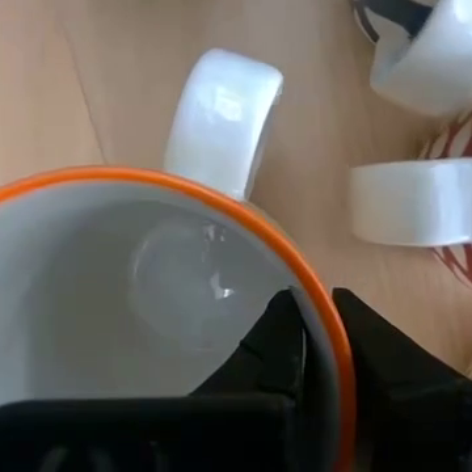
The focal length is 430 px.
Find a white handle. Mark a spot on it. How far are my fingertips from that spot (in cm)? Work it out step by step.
Where the fingertips would meet: pixel (313, 310), depth ≈ 10.9 cm
White handle: pixel (227, 110), depth ≈ 9.2 cm
Ahead = object depth − fingertip depth = 9.2 − 10.9 = -1.7 cm
Right of the fingertips ≈ -2.0 cm
Down from the fingertips ≈ -4.6 cm
Distance = √(ahead² + right² + down²) = √((-1.7)² + (-2.0)² + (-4.6)²) = 5.3 cm
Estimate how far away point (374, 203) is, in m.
0.097
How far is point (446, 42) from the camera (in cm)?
8.6
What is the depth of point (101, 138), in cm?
17.2
